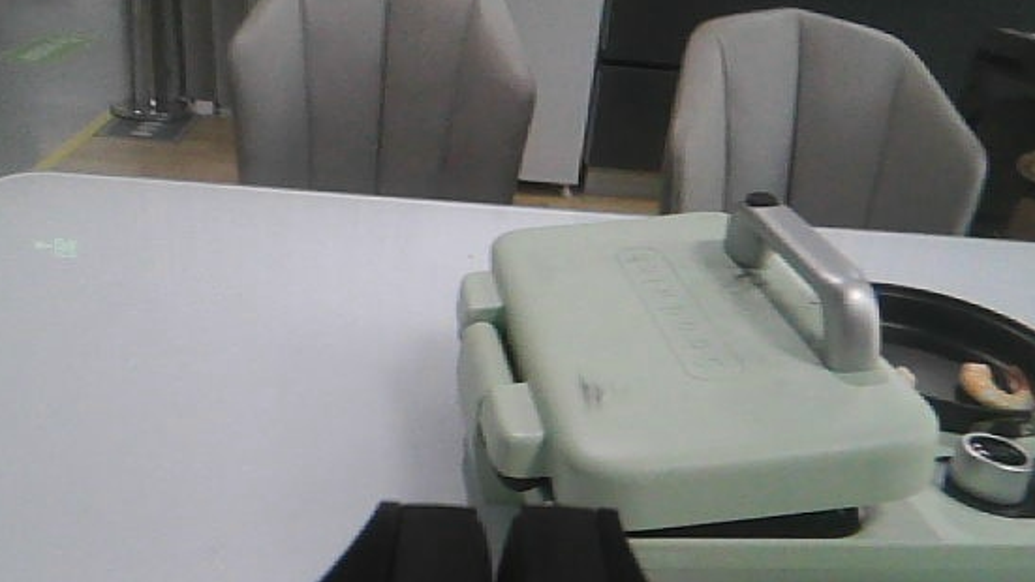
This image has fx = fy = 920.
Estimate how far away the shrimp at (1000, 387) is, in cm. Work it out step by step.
True size: about 4.3 cm
Opposite edges: (960, 381), (1032, 392)
Size in pixels = sqrt((1032 - 960)^2 + (392 - 381)^2) = 73 px
Distance from the camera = focal length * true size / size in pixels = 920 * 4.3 / 73 = 54.2 cm
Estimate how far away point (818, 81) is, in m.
1.413
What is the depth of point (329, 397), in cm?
57.5
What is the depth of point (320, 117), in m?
1.564
